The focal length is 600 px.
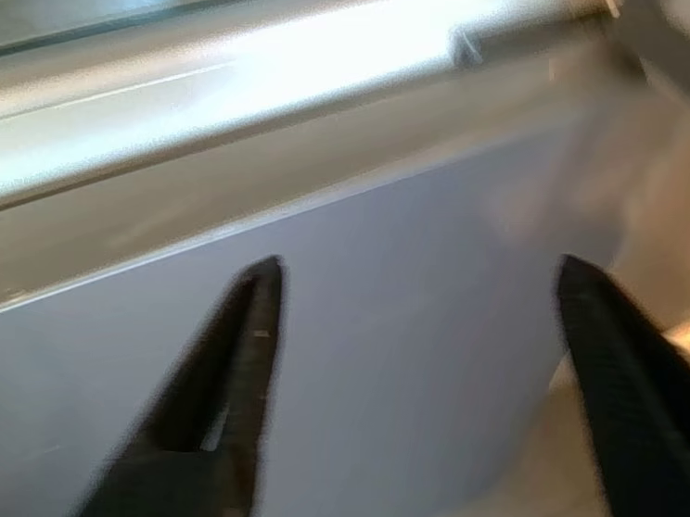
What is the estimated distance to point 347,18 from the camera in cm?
31.9

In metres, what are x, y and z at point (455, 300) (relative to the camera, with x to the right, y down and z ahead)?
(0.079, 0.030, 0.429)

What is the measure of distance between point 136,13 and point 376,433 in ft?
1.301

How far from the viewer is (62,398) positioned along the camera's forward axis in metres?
0.318

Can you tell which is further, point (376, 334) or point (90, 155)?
point (376, 334)

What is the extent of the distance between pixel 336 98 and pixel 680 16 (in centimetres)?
17.5

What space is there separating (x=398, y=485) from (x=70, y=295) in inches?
21.34

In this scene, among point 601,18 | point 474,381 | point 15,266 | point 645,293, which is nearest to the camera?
point 15,266

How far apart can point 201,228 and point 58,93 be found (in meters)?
0.087

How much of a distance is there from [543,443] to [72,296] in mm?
965

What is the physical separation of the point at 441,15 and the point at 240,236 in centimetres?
16.9

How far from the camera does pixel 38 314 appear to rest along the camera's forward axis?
0.885 ft

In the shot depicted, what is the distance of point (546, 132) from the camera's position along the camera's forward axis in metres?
0.338

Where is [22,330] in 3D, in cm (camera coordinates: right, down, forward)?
(-14.3, 3.2, 27.2)

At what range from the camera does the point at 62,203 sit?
0.958ft

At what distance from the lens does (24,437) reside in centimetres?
32.7

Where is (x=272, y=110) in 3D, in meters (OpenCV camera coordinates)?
(-0.039, -0.079, 0.330)

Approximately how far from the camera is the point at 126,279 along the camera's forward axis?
0.914ft

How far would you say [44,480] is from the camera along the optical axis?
1.201 ft

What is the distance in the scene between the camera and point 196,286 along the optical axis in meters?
0.301

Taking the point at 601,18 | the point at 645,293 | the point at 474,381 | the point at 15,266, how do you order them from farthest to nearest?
the point at 645,293, the point at 474,381, the point at 601,18, the point at 15,266

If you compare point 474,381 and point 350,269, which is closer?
point 350,269

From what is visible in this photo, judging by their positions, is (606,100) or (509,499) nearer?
(606,100)
